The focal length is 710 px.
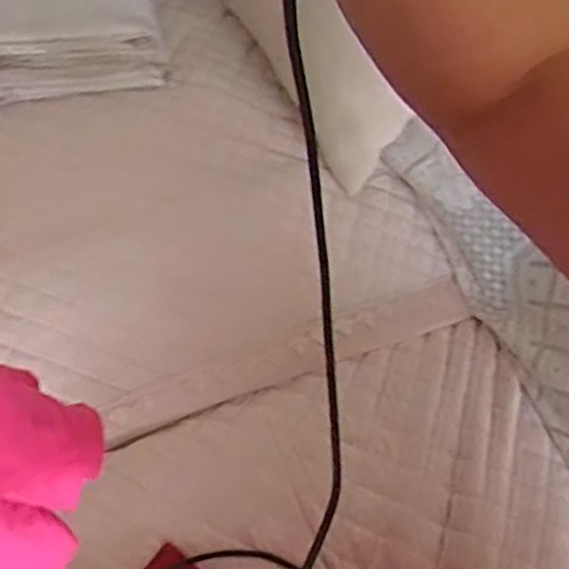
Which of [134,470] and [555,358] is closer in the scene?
[134,470]

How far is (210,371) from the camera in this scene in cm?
69.4

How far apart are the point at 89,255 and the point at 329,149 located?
30.2 cm

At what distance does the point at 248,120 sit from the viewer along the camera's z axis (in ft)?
2.810

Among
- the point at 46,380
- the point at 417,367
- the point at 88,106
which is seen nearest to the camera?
the point at 46,380

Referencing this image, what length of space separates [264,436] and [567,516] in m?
0.271

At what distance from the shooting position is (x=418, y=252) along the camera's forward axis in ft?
2.685

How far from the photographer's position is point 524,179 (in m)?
0.298

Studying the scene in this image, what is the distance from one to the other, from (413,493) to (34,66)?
2.081ft

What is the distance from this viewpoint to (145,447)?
0.652 metres

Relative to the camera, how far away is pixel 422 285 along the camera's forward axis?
0.802 metres

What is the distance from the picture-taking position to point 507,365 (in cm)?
73.3

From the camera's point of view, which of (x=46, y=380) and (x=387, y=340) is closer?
(x=46, y=380)

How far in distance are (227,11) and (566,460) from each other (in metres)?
0.712

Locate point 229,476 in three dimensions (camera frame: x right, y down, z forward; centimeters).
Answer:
(-5.1, 17.2, 64.0)

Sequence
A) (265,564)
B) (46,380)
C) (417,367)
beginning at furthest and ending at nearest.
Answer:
(417,367) > (46,380) > (265,564)

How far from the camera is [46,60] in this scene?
825mm

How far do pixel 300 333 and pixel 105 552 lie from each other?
280mm

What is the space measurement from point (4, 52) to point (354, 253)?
0.469 m

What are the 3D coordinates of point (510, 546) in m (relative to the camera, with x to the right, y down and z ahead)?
(0.190, 0.222, 0.627)

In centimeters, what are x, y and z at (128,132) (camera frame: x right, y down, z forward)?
(-19.1, -18.5, 84.6)

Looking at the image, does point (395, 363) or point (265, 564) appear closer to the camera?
point (265, 564)

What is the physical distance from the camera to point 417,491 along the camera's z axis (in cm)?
65.2
